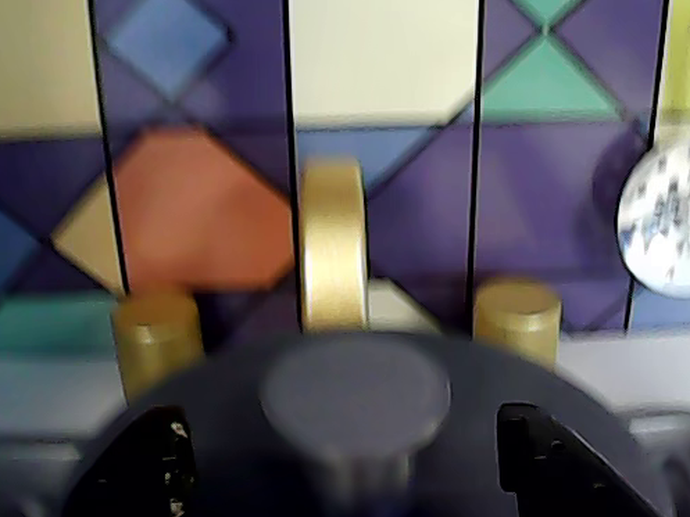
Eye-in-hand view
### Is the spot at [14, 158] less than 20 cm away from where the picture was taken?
No

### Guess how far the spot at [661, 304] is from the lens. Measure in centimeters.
31.4 cm

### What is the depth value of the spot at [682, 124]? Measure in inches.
11.2 in

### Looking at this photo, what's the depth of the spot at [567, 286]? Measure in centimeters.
31.3 cm

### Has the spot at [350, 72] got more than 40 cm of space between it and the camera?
No

